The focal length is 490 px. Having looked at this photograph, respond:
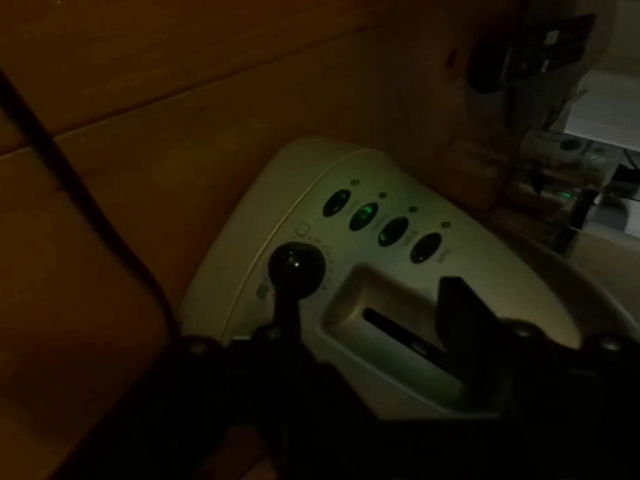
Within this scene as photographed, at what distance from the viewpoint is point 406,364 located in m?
0.183

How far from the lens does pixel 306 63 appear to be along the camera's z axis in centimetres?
25.7

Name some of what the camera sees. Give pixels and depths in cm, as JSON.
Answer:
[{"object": "round dial", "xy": [297, 266], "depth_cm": 20.3}]

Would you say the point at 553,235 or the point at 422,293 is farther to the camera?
the point at 553,235

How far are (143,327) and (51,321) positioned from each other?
5.0cm

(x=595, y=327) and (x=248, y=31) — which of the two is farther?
(x=248, y=31)

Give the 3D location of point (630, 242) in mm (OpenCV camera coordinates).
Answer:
(479, 4, 798)

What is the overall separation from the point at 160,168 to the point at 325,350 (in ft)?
0.353

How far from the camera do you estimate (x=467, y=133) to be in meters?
0.445

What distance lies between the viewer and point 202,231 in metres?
0.249

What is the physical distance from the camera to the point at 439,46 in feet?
1.149

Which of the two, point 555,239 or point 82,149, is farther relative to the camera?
point 555,239

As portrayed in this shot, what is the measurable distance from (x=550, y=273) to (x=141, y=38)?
180 mm

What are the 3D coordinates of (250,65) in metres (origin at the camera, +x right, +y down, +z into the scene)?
(-0.033, -0.083, 0.229)

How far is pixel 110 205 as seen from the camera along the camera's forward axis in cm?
20.2

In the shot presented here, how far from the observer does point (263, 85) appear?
240 millimetres

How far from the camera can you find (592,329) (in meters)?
0.175

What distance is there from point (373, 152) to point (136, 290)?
133 millimetres
